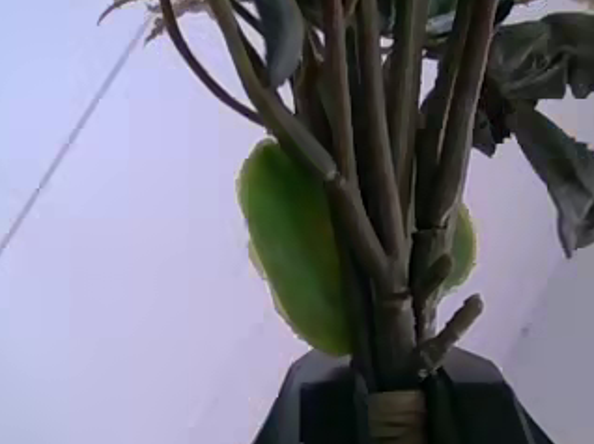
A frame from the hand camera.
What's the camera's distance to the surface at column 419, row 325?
Somewhere near 0.09 m.

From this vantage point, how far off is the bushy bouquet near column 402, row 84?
It's about 0.09 m away.

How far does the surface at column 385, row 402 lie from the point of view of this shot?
Approximately 0.08 m.

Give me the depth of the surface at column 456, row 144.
Estimated at 0.10 m.

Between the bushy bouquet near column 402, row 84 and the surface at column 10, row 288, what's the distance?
0.62 m

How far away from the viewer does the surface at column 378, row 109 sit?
It's 0.09 m away.

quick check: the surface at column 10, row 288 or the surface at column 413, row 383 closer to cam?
That's the surface at column 413, row 383.

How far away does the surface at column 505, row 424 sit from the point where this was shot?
Somewhere near 0.07 m.

